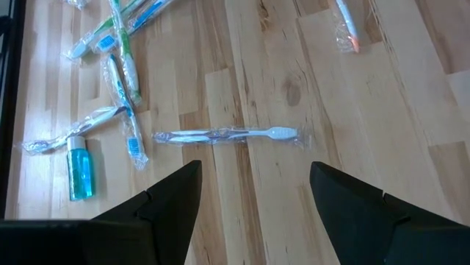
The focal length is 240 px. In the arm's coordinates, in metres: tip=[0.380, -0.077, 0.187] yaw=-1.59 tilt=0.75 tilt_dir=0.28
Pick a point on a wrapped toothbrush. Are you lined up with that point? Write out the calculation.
Wrapped toothbrush: at (228, 135)
Going straight down, the gripper lands at: (287, 205)
Gap right in the picture ≈ -0.064 m
Gap up in the picture ≈ 0.084 m
Picture right, in the arm's axes = (cos(yaw), sin(yaw)) = (cos(-1.59), sin(-1.59)) = (-0.019, -1.000)
Picture up, in the arm's axes = (-sin(yaw), cos(yaw)) = (1.000, -0.019)
Move = gap right × picture right + gap up × picture up = -0.064 × (-0.019, -1.000) + 0.084 × (1.000, -0.019) = (0.085, 0.062) m
New position = tip + move = (0.380, -0.077) + (0.085, 0.062) = (0.465, -0.015) m
Distance to move = √(0.085² + 0.062²) = 0.105 m
Lined up (within 0.02 m)? 0.105 ≥ 0.02, so no
